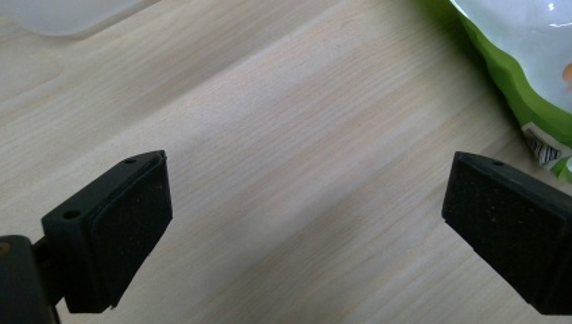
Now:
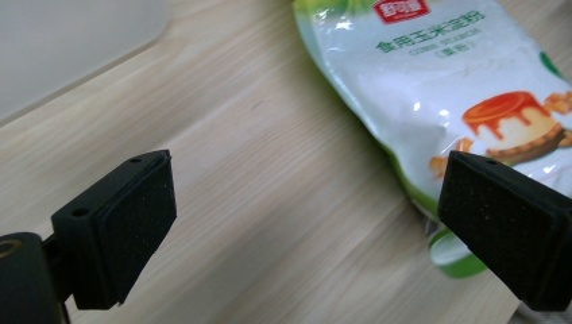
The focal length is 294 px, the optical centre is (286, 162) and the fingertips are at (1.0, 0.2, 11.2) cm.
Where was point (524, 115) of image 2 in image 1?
out of view
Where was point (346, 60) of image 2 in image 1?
out of view
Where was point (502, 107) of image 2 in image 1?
out of view
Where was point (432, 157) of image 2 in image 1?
[567, 64]
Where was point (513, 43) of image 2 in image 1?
out of view
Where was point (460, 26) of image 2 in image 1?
out of view
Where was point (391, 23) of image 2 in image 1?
out of view
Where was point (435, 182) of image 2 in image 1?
[568, 94]
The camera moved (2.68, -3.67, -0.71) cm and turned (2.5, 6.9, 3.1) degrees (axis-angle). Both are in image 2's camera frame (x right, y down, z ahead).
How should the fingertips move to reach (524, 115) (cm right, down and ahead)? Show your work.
In image 1: out of view, so can't triangulate
Depth by eye ≈ 14.1 cm
Right of the camera ≈ 11.6 cm
Down from the camera ≈ -2.3 cm
From the fingertips = (right, down, depth) − fingertips = (11.6, -2.3, 14.1) − (1.0, 0.2, 11.2) = (10.6, -2.5, 2.9) cm
Is that point where the fingertips would close? no
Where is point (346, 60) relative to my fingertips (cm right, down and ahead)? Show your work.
In image 1: out of view, so can't triangulate
Depth by eye ≈ 15.9 cm
Right of the camera = (x − centre x) × depth ÷ focal length = (346 − 286) × 15.9 ÷ 294 = 3.2 cm
Down from the camera = (y − centre y) × depth ÷ focal length = (60 − 162) × 15.9 ÷ 294 = -5.5 cm
From the fingertips = (right, down, depth) − fingertips = (3.2, -5.5, 15.9) − (1.0, 0.2, 11.2) = (2.2, -5.7, 4.7) cm
Is that point where the fingertips would close? no
